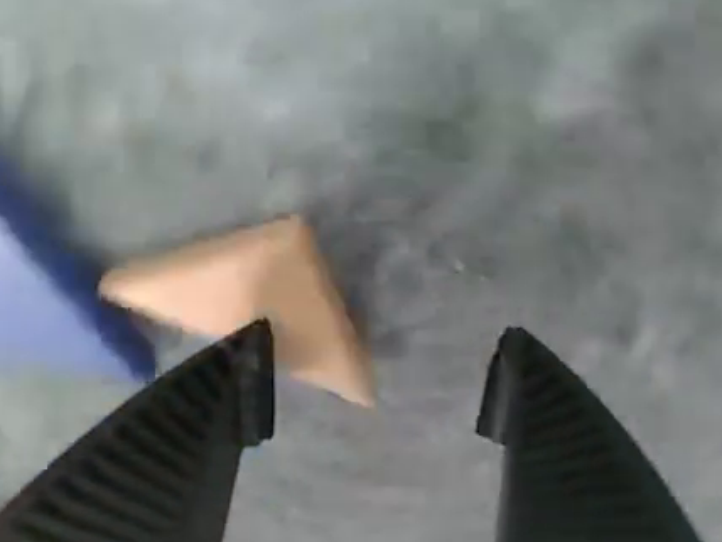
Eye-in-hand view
What depth would a depth sensor at the camera report for point [672, 32] in cm? Answer: Maybe 10.1cm.
What's the distance to the grey carpet @ [554, 43] from the camera position in cm? Answer: 10.2cm or so.
Where along the depth axis is the small tan triangle @ [242, 286], counting from the camera in cm? Answer: Looks like 11.4cm.
What's the range from the camera to point [665, 433] in cm? Answer: The camera is 13.9cm from point [665, 433].
Compared with point [655, 220], is point [144, 483] closer to the camera? Answer: yep
Taking 5cm as the threshold, is point [43, 151] beyond it from the camera? Answer: yep
